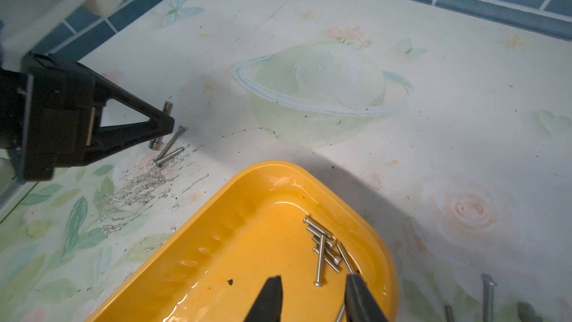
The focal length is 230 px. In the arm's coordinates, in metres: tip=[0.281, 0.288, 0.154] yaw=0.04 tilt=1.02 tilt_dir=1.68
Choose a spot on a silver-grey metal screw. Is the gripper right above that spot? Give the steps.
Silver-grey metal screw: at (488, 281)
Spot straight below the gripper: (326, 296)
Error right in the image ≈ 0.150 m
Error up in the image ≈ 0.012 m
Image right, in the arm's axes = (cos(yaw), sin(yaw)) = (cos(0.04), sin(0.04)) = (0.999, 0.040)
Image up, in the arm's axes = (-sin(yaw), cos(yaw)) = (-0.040, 0.999)
Move = error right × image right + error up × image up = 0.150 × (0.999, 0.040) + 0.012 × (-0.040, 0.999) = (0.149, 0.018) m
New position = tip + move = (0.281, 0.288) + (0.149, 0.018) = (0.430, 0.306) m
Distance to move = √(0.149² + 0.018²) = 0.150 m
Lined up (within 0.02 m)? 0.150 ≥ 0.02, so no
